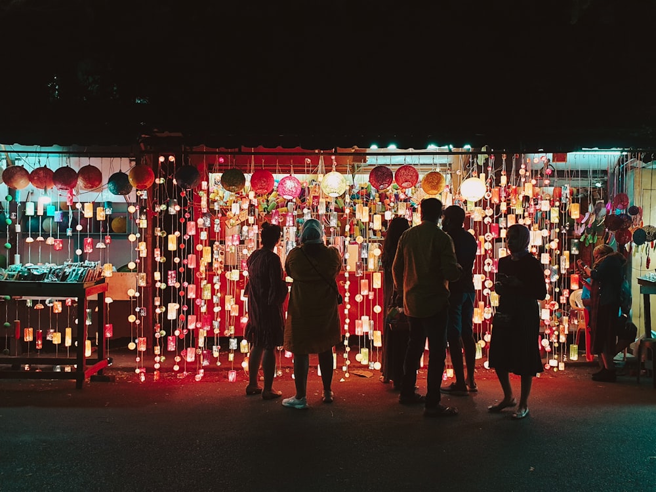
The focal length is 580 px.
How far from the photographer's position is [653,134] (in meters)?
5.45

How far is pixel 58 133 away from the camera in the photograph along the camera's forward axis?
5.35 m

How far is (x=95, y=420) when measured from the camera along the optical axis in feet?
16.0

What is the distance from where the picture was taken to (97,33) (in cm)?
550

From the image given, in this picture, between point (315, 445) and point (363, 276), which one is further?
point (363, 276)

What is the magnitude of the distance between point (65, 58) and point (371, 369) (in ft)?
14.9

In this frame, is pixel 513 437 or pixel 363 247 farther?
pixel 363 247

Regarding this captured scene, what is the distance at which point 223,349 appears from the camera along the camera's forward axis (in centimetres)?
820

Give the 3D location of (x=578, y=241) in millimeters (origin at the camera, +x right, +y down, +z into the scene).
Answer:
(3328, -57, 7727)

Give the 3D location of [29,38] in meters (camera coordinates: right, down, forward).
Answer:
(-2.81, -1.96, 5.50)

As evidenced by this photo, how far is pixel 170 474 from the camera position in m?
3.77

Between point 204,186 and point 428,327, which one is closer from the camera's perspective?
point 428,327

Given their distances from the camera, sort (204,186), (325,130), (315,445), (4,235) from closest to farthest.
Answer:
1. (315,445)
2. (325,130)
3. (204,186)
4. (4,235)

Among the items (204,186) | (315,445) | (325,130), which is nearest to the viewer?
(315,445)

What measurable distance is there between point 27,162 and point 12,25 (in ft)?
7.99

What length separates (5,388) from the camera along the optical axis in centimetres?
595

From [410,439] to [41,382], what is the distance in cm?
403

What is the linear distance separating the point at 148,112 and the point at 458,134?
113 inches

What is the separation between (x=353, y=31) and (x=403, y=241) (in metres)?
2.09

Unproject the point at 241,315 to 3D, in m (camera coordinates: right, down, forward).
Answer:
(-1.19, 0.95, 7.97)

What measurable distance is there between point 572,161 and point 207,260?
5204 mm

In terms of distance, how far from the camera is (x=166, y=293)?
875 cm

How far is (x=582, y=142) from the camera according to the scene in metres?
5.40
